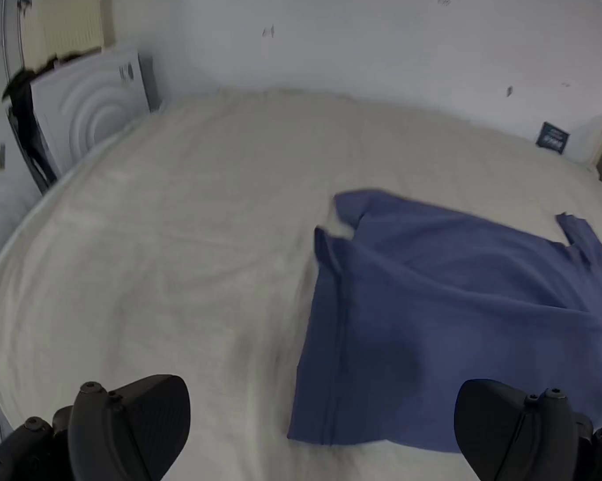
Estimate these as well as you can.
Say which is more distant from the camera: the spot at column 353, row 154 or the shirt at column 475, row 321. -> The spot at column 353, row 154.
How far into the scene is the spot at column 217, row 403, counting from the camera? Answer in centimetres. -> 17.1 centimetres.
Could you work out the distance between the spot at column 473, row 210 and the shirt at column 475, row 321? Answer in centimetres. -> 21.4 centimetres.
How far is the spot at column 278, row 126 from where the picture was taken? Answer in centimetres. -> 55.0 centimetres.
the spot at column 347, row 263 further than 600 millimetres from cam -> No.
